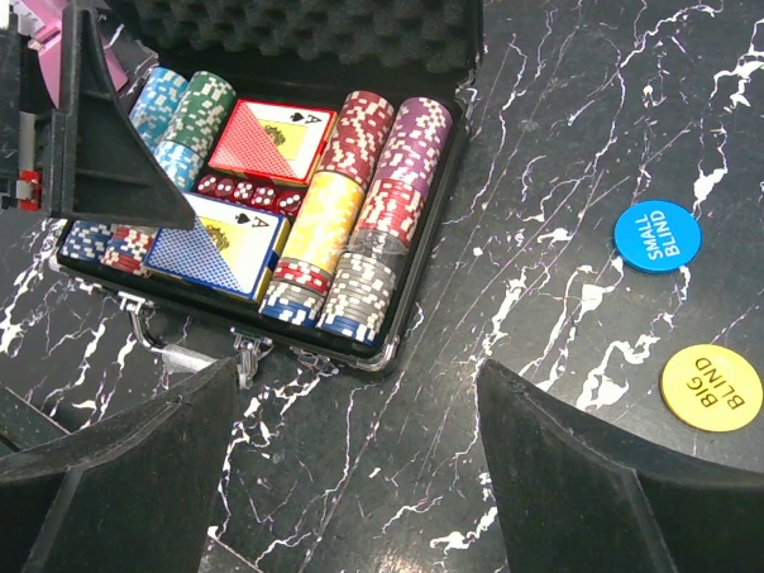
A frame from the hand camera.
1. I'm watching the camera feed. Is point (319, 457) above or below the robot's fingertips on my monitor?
In the image, point (319, 457) is below the robot's fingertips.
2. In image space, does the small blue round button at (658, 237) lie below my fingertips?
No.
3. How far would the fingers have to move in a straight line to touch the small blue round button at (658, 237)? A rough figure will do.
0.26 meters.
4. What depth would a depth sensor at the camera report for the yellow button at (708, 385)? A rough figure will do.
The yellow button at (708, 385) sits about 0.28 meters away.
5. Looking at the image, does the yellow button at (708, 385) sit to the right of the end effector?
yes
